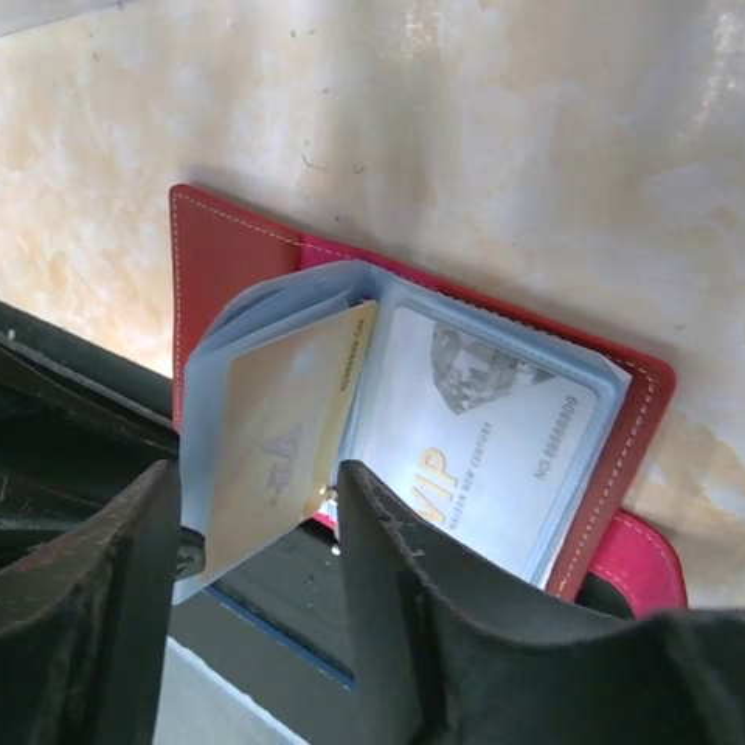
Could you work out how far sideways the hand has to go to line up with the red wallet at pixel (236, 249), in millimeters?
For the red wallet at pixel (236, 249): 9mm left.
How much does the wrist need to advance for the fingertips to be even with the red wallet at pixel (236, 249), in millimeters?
89mm in the pointing direction.
